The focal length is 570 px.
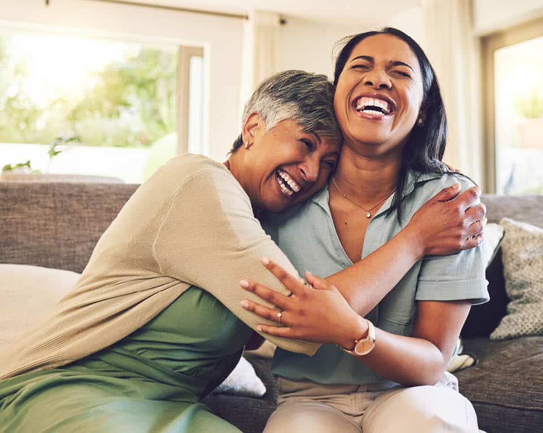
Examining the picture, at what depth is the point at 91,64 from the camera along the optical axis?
8.54 metres

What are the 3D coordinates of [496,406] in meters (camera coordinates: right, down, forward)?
(0.63, 0.53, 1.59)

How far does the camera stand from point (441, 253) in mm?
1160

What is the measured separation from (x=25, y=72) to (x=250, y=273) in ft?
26.3

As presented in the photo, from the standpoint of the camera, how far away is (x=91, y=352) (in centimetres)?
109

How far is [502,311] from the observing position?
6.97 ft

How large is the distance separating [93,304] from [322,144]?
60 centimetres

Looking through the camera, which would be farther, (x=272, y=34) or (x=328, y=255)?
(x=272, y=34)

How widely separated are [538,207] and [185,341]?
184cm

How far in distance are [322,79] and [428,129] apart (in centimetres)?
28

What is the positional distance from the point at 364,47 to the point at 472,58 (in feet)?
16.4

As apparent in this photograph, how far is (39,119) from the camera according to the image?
8.31m

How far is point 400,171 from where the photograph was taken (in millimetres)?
1355

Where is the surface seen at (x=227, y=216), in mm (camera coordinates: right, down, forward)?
(-81, 0, 1052)

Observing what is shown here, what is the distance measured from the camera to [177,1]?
6.31 metres

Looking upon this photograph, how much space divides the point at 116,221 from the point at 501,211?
172cm

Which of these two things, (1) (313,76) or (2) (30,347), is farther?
(1) (313,76)

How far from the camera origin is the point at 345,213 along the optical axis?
4.44ft

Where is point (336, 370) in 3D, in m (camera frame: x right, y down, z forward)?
(0.14, 0.33, 1.21)

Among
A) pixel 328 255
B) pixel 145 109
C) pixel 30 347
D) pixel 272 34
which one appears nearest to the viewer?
pixel 30 347

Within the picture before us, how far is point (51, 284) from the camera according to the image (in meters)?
1.65

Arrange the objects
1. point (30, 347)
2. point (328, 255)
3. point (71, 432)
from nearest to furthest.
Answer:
point (71, 432), point (30, 347), point (328, 255)

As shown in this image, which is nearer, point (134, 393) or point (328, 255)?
point (134, 393)
